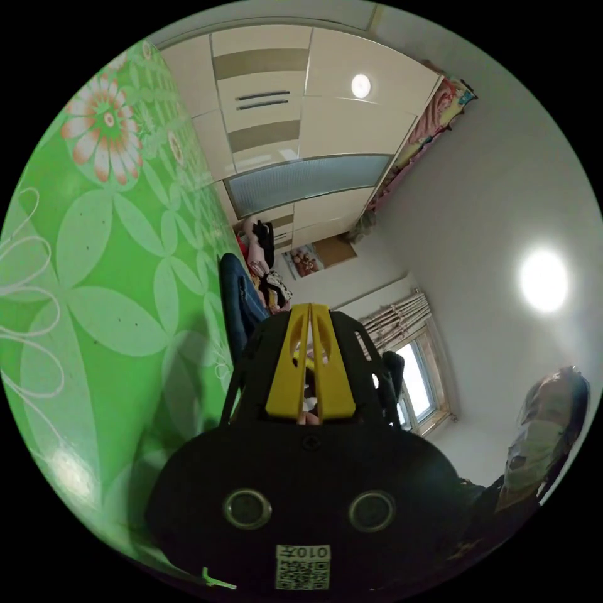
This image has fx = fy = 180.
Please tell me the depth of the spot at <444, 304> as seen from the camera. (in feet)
8.9

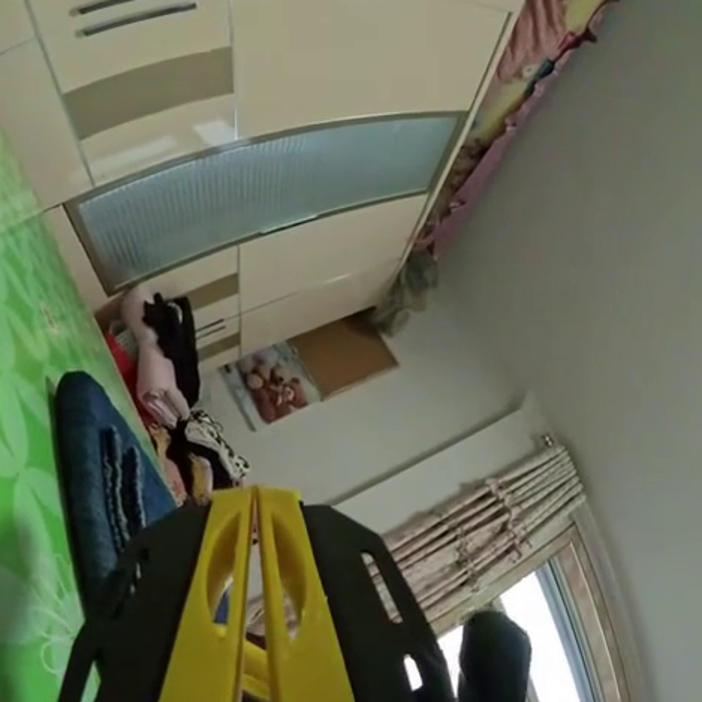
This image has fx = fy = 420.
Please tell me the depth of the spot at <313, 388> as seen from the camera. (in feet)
11.5

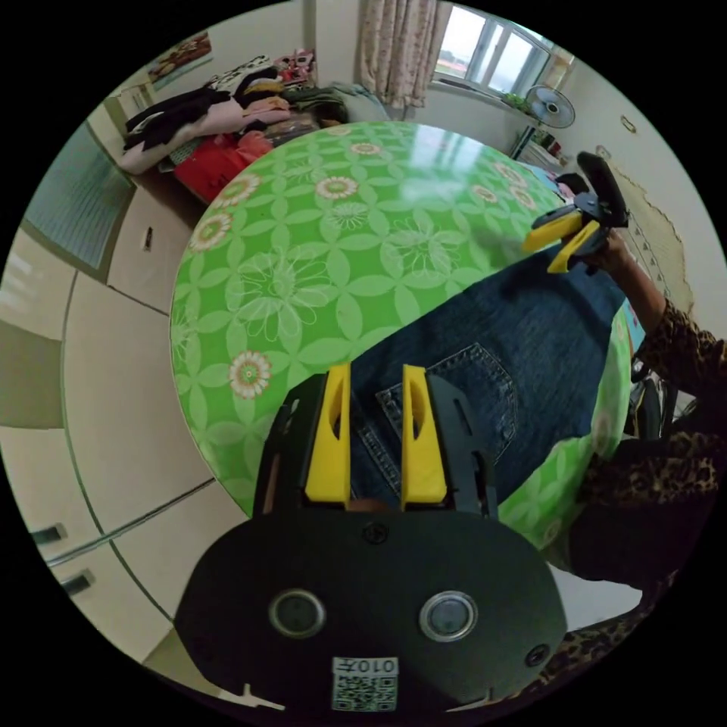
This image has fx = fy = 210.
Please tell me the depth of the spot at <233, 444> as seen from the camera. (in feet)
1.0

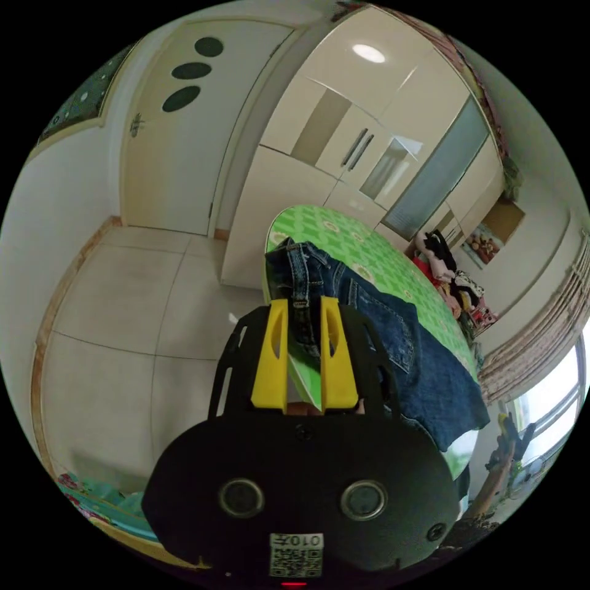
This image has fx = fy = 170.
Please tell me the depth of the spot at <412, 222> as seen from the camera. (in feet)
4.5

